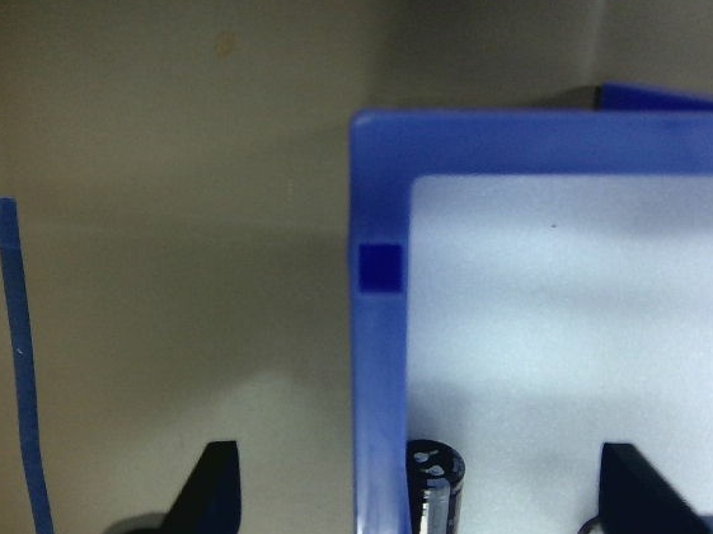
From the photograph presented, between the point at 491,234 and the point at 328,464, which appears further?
the point at 328,464

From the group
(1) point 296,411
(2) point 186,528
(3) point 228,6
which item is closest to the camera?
(2) point 186,528

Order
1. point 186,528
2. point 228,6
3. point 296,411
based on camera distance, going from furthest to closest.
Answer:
1. point 296,411
2. point 228,6
3. point 186,528

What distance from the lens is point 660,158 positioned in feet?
0.351

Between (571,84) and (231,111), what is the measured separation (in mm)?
133

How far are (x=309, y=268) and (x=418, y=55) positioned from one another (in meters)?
0.097

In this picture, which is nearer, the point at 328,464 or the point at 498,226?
the point at 498,226

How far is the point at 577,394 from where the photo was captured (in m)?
0.246

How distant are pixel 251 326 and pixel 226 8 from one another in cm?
13.0

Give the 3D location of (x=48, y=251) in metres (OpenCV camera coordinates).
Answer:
(-0.132, -0.007, 0.252)

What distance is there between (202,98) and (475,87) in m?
0.107

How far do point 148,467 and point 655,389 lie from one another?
23.5cm

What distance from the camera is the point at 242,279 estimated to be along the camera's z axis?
0.255 m

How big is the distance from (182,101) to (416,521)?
0.190 metres

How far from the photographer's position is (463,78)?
0.751 ft

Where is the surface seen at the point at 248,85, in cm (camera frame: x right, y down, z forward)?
(-4.2, -7.1, 23.0)

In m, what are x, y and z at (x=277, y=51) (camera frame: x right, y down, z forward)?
(-0.030, -0.083, 0.227)

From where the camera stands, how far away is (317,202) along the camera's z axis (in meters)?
0.244

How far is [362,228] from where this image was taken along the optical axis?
0.361 ft

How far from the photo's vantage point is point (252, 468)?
0.940 feet

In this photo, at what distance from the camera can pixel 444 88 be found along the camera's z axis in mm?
230

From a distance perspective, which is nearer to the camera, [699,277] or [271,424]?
[699,277]

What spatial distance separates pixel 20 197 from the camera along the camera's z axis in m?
0.245
